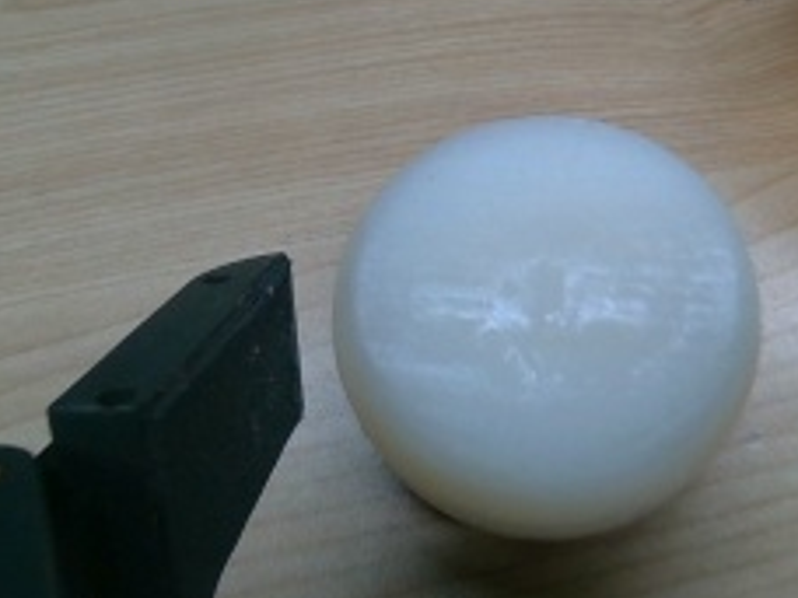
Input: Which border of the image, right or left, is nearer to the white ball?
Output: right
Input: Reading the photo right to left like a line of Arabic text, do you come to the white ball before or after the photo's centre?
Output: before
